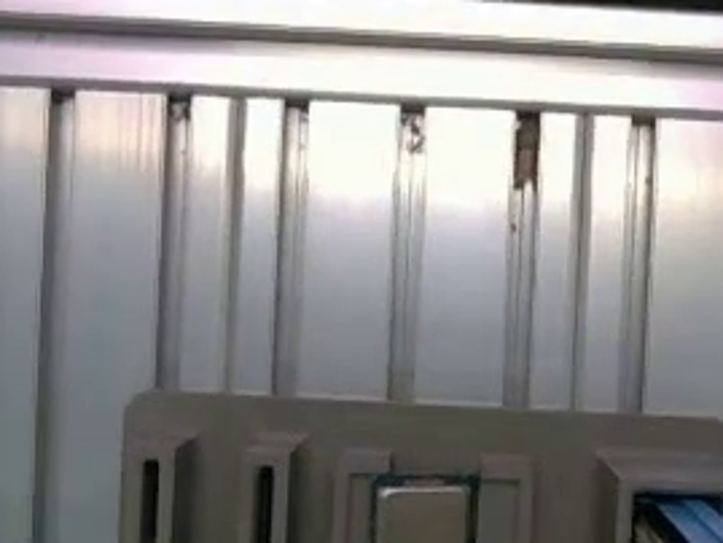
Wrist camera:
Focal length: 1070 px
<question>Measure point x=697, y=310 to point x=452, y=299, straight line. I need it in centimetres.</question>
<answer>Around 8.5 cm.</answer>
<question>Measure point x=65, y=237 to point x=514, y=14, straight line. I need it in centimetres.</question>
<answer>Around 17.3 cm.</answer>
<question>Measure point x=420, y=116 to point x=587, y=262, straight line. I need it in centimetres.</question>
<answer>Around 7.7 cm.</answer>
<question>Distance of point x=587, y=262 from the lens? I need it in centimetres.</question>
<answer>Maybe 36.5 cm.</answer>
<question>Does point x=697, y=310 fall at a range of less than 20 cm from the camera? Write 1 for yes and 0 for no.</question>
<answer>0</answer>
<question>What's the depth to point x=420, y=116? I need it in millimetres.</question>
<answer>Point x=420, y=116 sits about 376 mm away.</answer>
